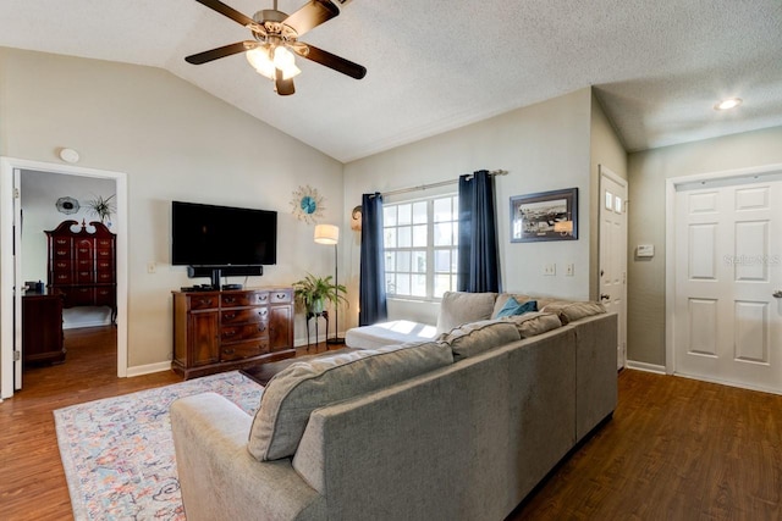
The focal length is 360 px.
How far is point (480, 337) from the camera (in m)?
1.578
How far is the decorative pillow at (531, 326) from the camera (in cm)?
195.1
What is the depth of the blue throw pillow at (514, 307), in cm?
262.0
